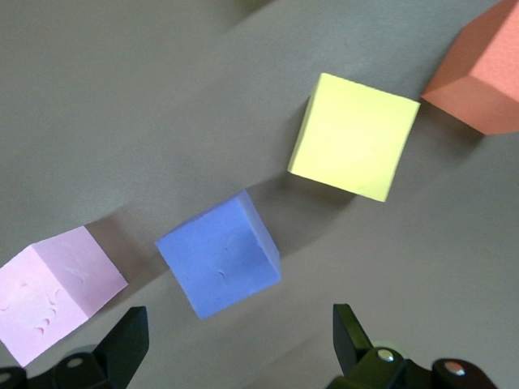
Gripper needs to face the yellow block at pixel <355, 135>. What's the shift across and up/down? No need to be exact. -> right 7 centimeters and up 9 centimeters
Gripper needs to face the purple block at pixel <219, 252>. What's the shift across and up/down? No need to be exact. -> left 1 centimeter and up 2 centimeters
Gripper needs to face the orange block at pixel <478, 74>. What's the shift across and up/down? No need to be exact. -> right 13 centimeters and up 13 centimeters
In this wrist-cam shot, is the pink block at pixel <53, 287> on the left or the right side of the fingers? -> left
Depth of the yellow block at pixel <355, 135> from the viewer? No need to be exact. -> 19 centimeters
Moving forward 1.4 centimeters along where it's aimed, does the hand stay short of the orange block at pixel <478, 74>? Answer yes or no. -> yes
